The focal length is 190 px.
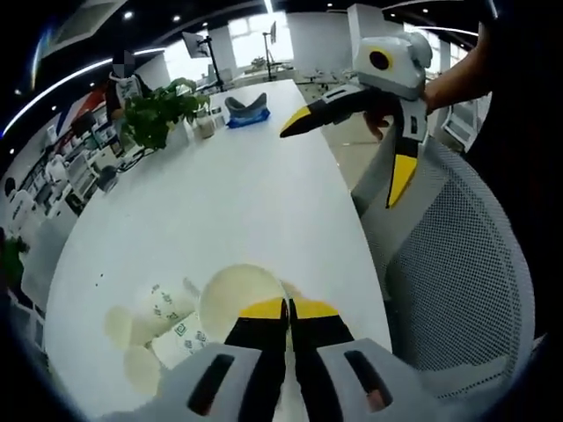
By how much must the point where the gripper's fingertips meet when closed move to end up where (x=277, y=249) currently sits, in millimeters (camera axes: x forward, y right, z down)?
(165, -10, 10)

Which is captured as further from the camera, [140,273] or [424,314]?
[140,273]

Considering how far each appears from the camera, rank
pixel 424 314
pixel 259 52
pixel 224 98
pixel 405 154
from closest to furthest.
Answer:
pixel 405 154
pixel 424 314
pixel 224 98
pixel 259 52

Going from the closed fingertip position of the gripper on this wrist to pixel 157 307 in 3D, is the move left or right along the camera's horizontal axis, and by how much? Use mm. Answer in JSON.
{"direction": "left", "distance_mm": 165}

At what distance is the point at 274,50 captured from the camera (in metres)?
3.69

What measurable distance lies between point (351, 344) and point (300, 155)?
0.46m

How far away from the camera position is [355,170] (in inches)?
67.32

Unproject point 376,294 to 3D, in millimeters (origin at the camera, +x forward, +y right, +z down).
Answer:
(217, 126, 115)

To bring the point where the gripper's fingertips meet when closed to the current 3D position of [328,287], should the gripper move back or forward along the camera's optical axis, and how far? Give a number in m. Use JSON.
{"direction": "forward", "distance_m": 0.112}

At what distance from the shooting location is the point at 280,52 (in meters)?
3.73

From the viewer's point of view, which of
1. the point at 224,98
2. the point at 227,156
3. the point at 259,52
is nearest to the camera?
the point at 227,156

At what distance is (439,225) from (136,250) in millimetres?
564

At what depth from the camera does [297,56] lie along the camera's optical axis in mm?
3757

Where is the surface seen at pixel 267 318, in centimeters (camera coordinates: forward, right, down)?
(8.3, -0.9, 5.5)

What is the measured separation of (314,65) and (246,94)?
13.884ft

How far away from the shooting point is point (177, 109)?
53.0 cm

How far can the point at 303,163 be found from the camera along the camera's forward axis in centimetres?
43.6

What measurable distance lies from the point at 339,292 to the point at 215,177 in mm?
393

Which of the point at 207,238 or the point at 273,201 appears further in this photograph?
the point at 273,201

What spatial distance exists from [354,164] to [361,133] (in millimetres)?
793

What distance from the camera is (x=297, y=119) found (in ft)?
0.66

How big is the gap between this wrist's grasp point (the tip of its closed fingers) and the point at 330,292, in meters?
0.14

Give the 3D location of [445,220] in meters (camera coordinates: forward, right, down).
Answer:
(0.174, 0.206, 0.012)

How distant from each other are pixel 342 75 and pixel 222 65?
3344 millimetres

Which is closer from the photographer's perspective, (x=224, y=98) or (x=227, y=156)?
(x=227, y=156)

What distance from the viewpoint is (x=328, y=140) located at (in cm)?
217.9

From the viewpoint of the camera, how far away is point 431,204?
0.20m
